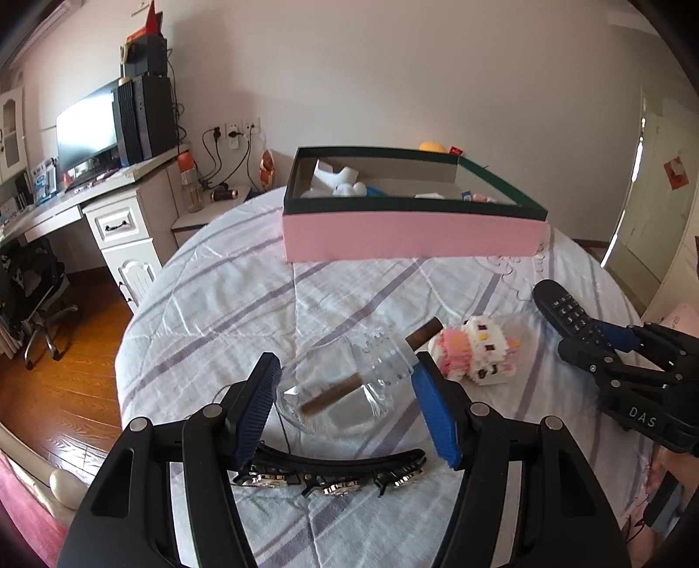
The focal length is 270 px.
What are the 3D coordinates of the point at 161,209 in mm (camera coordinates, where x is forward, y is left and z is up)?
(837, 701, 301)

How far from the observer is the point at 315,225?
0.215 meters

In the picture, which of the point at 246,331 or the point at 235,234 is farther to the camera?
the point at 235,234

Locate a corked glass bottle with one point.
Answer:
(350, 385)

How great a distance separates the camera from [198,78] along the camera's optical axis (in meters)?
0.833

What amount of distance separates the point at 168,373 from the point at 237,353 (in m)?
0.049

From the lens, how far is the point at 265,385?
0.095 m

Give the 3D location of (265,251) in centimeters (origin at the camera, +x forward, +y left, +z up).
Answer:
(24.4, 7.2, 3.4)

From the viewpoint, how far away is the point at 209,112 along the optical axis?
0.958 metres

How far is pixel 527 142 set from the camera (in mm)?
1229

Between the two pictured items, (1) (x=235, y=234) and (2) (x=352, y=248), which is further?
(1) (x=235, y=234)

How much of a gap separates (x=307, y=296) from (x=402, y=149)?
32.5 cm

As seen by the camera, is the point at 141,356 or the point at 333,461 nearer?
the point at 333,461

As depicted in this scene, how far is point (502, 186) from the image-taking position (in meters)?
0.302

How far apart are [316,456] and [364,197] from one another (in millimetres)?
183

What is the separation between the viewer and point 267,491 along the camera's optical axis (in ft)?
0.304

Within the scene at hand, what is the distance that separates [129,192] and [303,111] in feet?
2.730

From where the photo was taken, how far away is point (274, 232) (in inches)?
10.79

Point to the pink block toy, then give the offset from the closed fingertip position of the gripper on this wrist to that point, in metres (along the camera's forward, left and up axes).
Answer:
(476, 354), offset (0.003, -0.074, -0.002)
